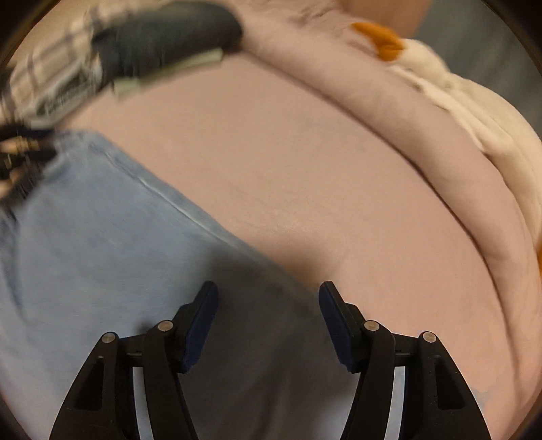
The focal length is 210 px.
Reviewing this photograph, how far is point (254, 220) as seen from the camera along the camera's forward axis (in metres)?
0.141

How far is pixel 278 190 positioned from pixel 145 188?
0.335ft

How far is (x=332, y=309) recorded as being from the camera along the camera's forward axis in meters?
0.093

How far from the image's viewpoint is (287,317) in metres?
0.121

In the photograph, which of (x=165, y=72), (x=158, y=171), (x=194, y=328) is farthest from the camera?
(x=165, y=72)

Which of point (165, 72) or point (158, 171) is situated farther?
point (165, 72)

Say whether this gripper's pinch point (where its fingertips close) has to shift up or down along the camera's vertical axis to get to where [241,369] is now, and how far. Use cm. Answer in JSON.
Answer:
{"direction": "down", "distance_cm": 4.5}

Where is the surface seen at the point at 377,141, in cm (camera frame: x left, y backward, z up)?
(-12.6, -20.4, 10.7)

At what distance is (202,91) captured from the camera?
0.189 meters

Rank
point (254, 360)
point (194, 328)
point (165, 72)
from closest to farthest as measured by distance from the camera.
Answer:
point (194, 328)
point (254, 360)
point (165, 72)

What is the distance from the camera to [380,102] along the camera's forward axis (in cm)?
17.1

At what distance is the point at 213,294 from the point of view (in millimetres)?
108

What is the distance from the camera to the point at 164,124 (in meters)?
0.161

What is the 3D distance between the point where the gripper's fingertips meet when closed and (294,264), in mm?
22

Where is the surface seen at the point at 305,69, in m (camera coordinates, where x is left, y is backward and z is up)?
(-0.042, -0.187, 0.192)

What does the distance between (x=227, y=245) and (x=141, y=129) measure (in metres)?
0.146

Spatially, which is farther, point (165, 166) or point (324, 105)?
point (324, 105)

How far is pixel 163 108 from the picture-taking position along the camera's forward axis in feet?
0.554

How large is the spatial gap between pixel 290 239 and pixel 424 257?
0.445 feet

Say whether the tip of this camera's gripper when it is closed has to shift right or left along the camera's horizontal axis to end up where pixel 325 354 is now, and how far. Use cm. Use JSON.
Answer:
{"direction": "right", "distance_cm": 3.5}

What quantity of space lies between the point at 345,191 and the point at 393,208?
5.3cm

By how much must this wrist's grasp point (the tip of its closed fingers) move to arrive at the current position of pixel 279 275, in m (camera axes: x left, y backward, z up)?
(-0.005, -0.001, 0.010)

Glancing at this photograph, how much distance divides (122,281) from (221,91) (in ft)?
0.706

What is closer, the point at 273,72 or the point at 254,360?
the point at 254,360

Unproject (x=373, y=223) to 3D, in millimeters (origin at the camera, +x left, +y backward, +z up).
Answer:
(-86, -159, 7)

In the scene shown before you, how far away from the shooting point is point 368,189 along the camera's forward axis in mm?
173

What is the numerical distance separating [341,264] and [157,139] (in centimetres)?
18.4
